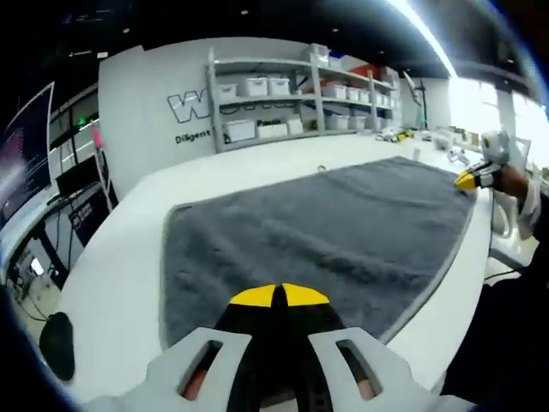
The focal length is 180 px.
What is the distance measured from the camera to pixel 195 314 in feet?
0.403

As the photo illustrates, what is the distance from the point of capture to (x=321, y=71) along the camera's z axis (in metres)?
2.402

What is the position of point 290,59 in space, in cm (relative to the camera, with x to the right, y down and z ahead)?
(22.9, -263.5, 252.3)

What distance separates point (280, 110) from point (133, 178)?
2.578 meters

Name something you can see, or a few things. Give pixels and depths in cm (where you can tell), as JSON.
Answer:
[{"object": "grey towel", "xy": [326, 232], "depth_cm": 21.4}, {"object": "white table", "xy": [120, 283]}]

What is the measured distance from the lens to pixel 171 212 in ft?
1.071

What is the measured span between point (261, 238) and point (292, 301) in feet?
0.452

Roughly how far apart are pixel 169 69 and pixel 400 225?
10.121ft

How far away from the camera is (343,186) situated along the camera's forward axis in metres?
0.337

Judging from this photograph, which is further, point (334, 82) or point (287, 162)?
point (334, 82)

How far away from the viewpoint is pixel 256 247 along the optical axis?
20.3 cm

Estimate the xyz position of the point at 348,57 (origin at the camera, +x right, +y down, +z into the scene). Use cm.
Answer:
(169.8, -351.9, 304.2)

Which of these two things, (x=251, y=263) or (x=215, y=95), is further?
(x=215, y=95)

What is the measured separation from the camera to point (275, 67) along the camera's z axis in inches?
84.16

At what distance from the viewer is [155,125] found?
1975 millimetres

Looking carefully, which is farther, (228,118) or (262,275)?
(228,118)

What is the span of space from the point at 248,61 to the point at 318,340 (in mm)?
2542

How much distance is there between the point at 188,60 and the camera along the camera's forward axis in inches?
72.02
